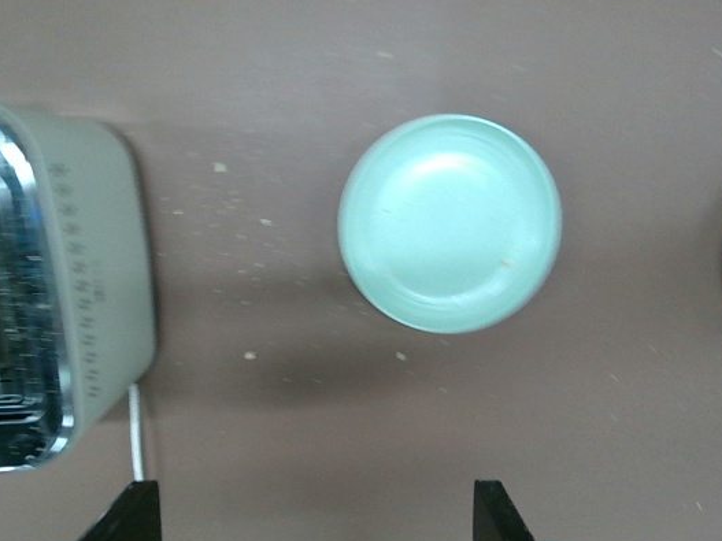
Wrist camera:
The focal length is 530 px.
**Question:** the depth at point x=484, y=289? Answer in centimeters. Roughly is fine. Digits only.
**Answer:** 52

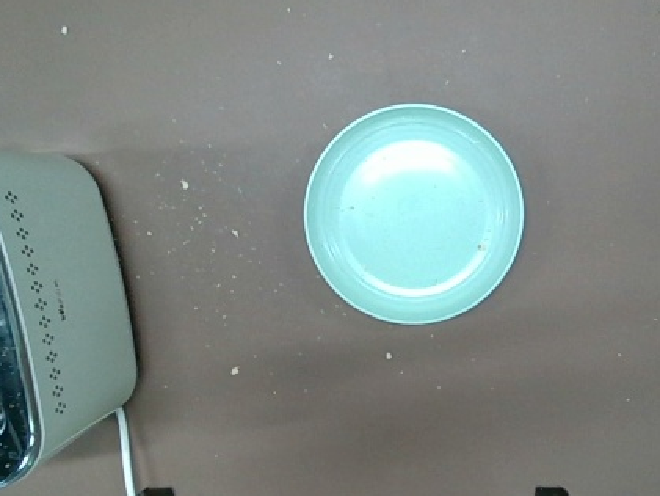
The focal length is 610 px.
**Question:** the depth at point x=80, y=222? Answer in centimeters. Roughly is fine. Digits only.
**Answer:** 54

